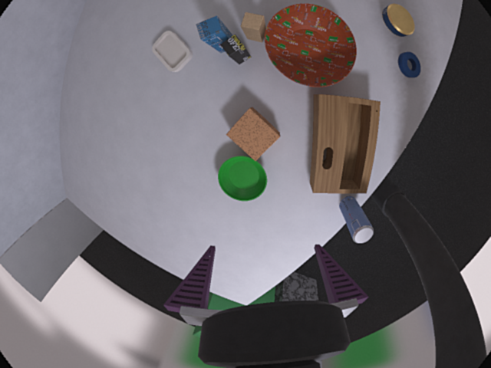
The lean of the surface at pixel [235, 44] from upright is 89°.
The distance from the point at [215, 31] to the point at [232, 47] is 0.042 meters.
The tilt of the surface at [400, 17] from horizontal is 0°.
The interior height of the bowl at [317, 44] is 0.057 meters.
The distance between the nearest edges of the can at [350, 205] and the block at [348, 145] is 0.036 meters.
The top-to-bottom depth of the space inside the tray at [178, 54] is 0.009 meters.
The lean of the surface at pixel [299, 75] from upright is 41°.
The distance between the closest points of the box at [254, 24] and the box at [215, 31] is 0.028 meters.
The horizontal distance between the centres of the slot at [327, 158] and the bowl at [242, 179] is 0.202 meters.
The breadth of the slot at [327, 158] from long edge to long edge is 0.022 meters.
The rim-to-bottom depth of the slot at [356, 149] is 0.050 meters.
